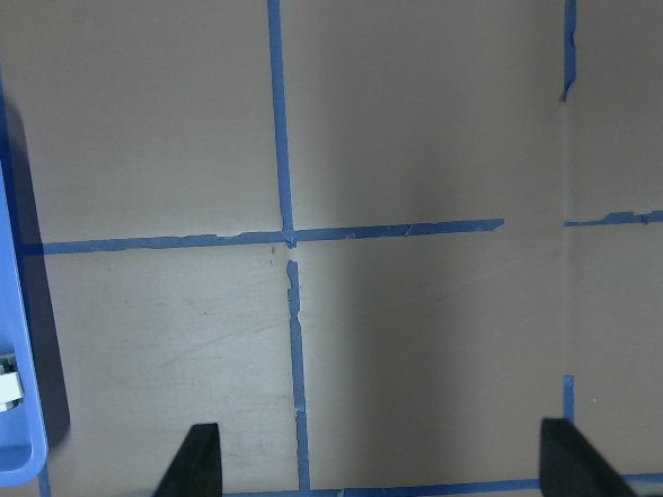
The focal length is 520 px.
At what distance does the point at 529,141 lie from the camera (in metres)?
0.437

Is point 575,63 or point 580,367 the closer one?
point 575,63

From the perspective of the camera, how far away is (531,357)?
0.458m

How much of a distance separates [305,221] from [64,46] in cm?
24.7

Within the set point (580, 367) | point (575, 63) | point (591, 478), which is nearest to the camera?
point (591, 478)

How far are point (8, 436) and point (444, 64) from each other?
50.2 centimetres

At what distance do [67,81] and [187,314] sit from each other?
221 mm

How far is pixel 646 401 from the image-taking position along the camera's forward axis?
0.461m

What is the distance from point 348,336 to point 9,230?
294 mm

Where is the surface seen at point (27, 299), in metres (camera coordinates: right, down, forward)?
(-0.267, 0.045, 0.461)

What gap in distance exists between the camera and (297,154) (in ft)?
1.451

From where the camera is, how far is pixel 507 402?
463 mm

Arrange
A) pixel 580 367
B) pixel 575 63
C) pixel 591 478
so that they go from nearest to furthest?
pixel 591 478 < pixel 575 63 < pixel 580 367

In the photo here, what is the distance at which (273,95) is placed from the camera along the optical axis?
0.437 m

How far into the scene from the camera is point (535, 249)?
0.447 m

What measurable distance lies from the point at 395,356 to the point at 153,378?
215 mm

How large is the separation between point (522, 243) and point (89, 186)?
1.227 ft

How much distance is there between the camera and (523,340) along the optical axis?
457 millimetres

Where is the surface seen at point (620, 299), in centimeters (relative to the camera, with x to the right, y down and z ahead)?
(25.0, 4.4, 45.1)

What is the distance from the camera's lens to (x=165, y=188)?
0.448 m

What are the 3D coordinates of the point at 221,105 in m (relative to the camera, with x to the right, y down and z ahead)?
(-0.092, -0.120, 0.439)

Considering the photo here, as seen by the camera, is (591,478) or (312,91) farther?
(312,91)
